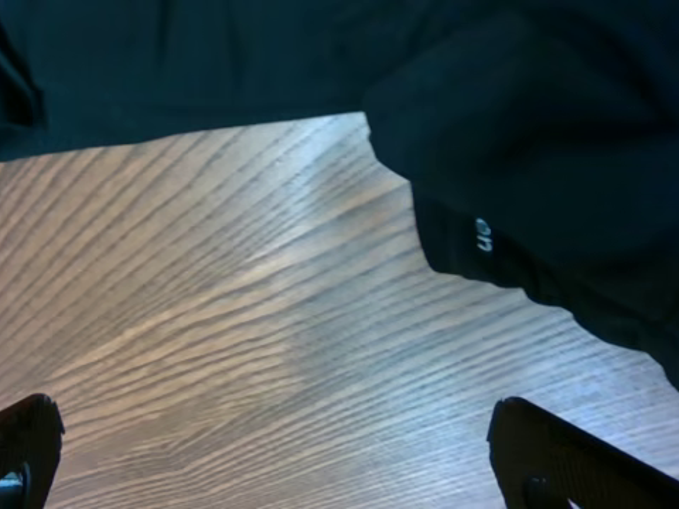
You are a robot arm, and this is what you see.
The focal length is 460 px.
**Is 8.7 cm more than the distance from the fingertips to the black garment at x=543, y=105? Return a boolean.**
false

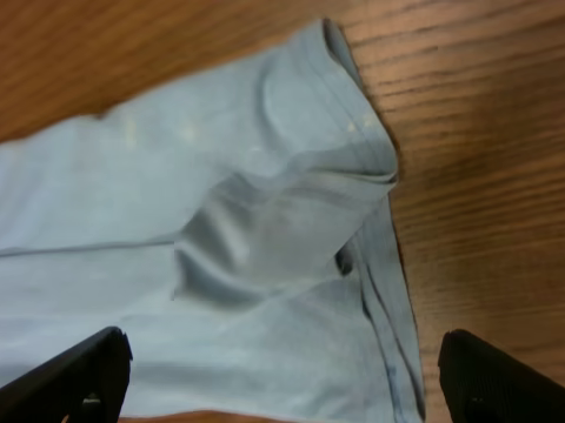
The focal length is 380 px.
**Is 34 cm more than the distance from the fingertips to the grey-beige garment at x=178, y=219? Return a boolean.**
true

